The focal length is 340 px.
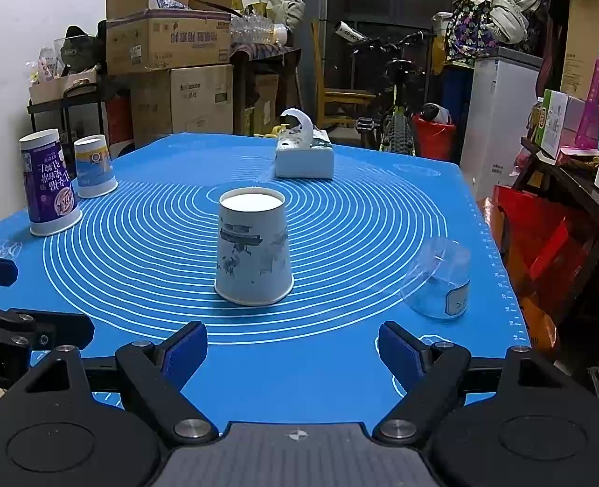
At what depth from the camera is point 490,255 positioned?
369 mm

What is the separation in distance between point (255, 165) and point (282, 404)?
0.478 metres

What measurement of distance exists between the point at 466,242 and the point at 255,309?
10.74 inches

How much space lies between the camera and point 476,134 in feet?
5.449

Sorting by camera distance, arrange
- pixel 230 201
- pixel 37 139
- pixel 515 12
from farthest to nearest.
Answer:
pixel 515 12 > pixel 37 139 > pixel 230 201

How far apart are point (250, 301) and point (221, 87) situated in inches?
53.54

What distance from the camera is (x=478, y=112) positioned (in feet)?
5.251

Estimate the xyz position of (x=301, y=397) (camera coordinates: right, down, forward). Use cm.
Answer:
(0.1, 9.8, 20.7)

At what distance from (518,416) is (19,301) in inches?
14.97

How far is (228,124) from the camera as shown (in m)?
1.523

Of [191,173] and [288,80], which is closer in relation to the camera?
[191,173]

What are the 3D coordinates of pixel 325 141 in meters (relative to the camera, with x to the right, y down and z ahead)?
(0.043, -0.166, 0.555)

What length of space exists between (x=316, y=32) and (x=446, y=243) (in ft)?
6.978

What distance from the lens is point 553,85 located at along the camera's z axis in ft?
3.208

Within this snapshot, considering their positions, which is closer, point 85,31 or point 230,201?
point 230,201

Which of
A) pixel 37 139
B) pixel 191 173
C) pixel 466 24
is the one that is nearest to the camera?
pixel 37 139

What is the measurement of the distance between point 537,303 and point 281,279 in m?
0.719

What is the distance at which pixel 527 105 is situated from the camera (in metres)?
1.222

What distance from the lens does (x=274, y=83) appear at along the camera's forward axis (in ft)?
6.242

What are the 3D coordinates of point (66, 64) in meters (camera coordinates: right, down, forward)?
(-0.934, -0.725, 1.034)

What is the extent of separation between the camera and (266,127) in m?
1.962

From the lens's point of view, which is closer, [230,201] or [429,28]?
[230,201]

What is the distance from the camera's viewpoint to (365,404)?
8.00 inches
